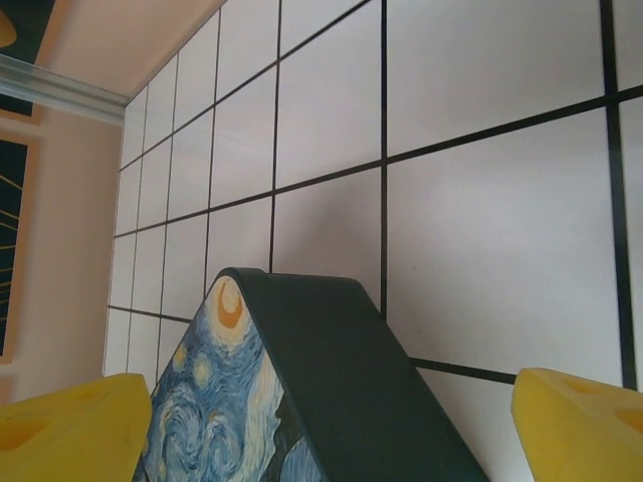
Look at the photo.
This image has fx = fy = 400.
deeper of the point at [307, 139] and the point at [38, 392] ... point at [38, 392]
additional distance the point at [392, 252] beyond the point at [549, 74] (cm) ... 4.8
distance the point at [307, 139] to the point at [38, 392] (cm) ... 57.6
